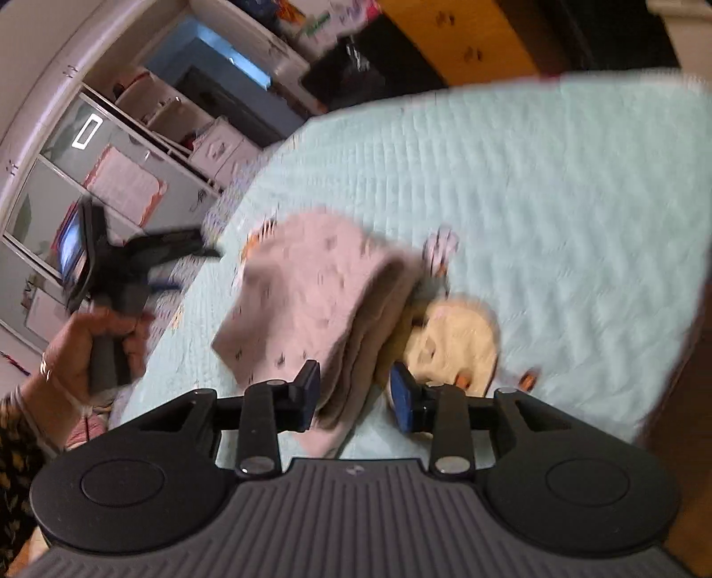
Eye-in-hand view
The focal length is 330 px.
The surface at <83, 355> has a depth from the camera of 185 mm.
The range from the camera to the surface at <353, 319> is 161 mm.
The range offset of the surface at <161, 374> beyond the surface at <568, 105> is 457 mm.
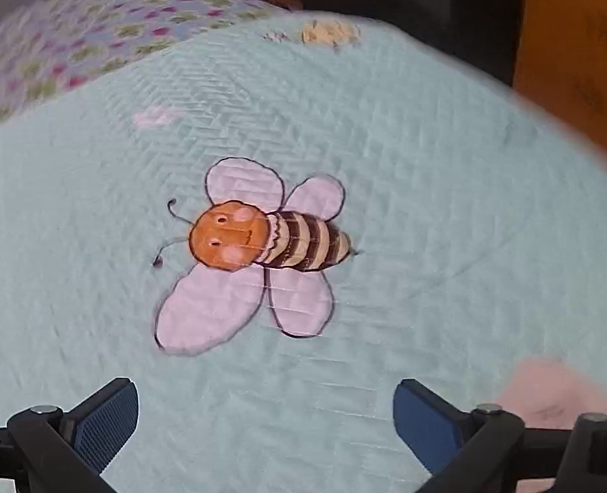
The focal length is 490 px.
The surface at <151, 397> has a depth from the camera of 239 mm.
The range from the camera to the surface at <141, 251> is 319 mm.
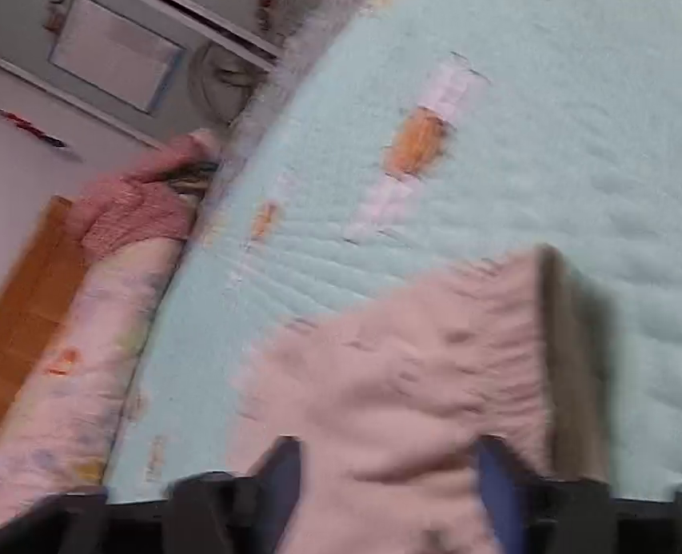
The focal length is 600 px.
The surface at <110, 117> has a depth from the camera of 2817 mm.
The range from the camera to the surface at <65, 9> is 2412 mm.
